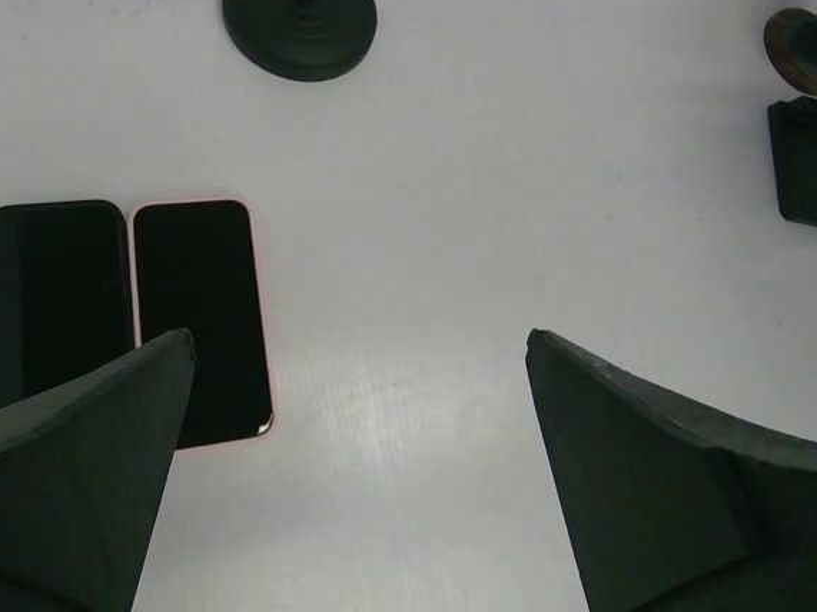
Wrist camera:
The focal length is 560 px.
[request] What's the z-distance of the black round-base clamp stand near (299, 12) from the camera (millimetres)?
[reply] 388 mm
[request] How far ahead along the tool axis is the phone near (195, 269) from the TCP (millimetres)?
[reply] 135 mm
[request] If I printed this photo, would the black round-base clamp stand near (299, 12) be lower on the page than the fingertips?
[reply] No
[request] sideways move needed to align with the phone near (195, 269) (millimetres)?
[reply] 100 mm to the left
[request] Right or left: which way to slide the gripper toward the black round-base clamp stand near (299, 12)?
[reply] Left
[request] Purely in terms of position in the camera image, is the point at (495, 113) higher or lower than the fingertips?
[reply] Higher
